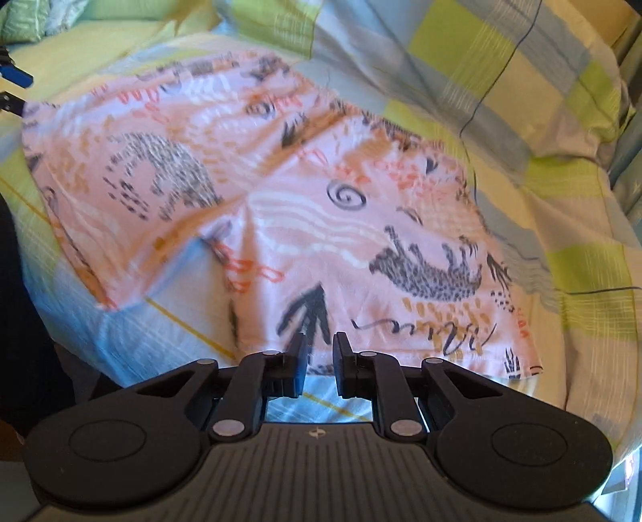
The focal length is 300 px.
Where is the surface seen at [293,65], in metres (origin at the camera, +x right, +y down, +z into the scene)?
(-0.044, -0.338, 0.407)

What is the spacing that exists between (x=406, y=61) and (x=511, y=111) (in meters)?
0.223

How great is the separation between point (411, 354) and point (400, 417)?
15.1 centimetres

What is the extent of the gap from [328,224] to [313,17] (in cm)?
41.8

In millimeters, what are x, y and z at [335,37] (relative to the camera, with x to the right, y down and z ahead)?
(24, -404, 401)

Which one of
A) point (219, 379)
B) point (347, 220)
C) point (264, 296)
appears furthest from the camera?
point (347, 220)

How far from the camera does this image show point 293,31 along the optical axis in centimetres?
40.7

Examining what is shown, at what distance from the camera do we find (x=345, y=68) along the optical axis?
1.469 ft

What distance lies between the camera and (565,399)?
0.248 metres

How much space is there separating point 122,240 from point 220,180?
91 mm

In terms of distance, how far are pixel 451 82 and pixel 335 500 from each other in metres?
0.592

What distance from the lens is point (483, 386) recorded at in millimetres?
72

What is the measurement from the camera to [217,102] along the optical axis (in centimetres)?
27.3

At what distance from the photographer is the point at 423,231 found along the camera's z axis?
0.894 feet

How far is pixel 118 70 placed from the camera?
0.272 meters

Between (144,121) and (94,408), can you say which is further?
(144,121)

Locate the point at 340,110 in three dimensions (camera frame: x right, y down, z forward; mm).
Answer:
(24, -204, 339)

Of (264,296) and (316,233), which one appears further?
(316,233)

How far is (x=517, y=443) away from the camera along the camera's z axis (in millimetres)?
45

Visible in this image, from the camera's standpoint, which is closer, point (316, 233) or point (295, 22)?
point (316, 233)

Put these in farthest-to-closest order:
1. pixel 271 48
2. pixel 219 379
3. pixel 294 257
pixel 271 48
pixel 294 257
pixel 219 379

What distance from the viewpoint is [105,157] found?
19.6 cm

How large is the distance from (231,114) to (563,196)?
21.23 inches
